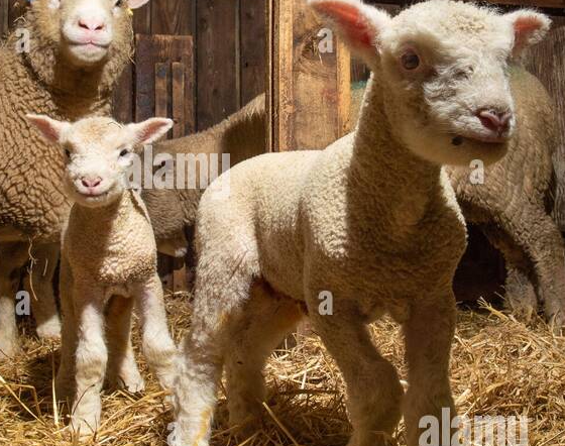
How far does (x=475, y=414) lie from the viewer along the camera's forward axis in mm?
3036

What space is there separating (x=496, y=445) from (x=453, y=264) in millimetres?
929

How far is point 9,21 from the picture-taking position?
4.95 meters

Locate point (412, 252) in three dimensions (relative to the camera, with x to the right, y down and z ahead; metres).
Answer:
(0.33, 0.08, 2.04)

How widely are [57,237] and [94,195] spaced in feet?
4.69

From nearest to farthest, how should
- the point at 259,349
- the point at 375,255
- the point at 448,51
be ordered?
1. the point at 448,51
2. the point at 375,255
3. the point at 259,349

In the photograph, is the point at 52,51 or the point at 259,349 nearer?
the point at 259,349

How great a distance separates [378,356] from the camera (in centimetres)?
217

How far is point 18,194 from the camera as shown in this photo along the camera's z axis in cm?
388

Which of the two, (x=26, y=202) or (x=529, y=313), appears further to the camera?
(x=529, y=313)

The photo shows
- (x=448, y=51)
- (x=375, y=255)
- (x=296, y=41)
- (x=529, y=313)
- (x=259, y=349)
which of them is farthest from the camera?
(x=529, y=313)

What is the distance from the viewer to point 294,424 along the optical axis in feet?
9.45

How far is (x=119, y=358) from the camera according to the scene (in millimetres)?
3358

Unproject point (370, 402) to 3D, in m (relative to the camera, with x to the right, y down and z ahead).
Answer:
(0.24, 0.50, 2.16)

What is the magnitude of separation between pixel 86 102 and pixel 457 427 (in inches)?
117

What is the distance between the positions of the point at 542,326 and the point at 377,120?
10.4ft

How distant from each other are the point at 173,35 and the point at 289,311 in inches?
124

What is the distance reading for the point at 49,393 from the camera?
11.0 feet

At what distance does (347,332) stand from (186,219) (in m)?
3.17

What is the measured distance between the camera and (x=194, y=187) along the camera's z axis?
5150mm

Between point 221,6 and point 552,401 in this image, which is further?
point 221,6

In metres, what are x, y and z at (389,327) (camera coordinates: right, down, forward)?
(0.57, 0.58, 4.27)

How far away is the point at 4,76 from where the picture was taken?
4139mm
